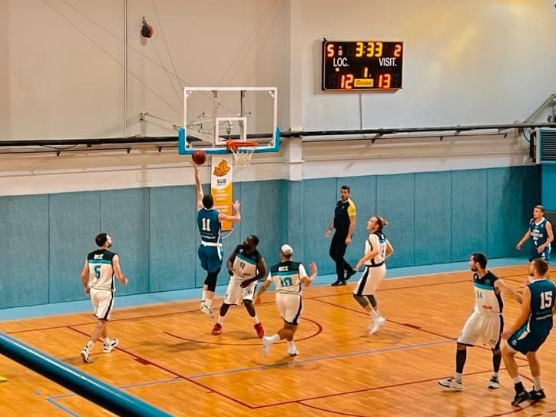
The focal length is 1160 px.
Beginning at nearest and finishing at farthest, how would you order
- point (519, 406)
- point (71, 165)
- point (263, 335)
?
point (519, 406)
point (263, 335)
point (71, 165)

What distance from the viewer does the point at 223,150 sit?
2248 centimetres

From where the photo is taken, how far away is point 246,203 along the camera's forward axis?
2401 cm

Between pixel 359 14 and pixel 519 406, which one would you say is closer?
pixel 519 406

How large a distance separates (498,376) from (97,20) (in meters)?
9.94

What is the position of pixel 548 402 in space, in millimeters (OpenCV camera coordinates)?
(3571, 2546, 15812)

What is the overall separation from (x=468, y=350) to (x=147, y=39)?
8.48 m

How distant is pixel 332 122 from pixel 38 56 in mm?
6905

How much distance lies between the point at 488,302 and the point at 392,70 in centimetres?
1090

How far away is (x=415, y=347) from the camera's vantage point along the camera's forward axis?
61.4ft

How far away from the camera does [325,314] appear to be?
835 inches

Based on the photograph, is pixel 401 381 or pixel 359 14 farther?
pixel 359 14

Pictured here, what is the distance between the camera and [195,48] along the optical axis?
22.8m

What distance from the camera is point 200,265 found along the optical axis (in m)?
23.5

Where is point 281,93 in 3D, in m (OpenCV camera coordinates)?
(0.07, -2.38, 24.05)

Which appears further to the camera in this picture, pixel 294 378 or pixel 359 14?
pixel 359 14

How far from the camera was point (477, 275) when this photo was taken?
15.5m

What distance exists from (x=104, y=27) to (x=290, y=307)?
7476 mm

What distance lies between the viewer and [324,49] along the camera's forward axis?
24.3 meters

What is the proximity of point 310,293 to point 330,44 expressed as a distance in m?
5.22

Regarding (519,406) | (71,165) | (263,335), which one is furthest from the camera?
(71,165)

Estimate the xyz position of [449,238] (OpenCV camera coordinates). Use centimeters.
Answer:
(397, 68, 2732)

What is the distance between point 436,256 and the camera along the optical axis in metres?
27.1
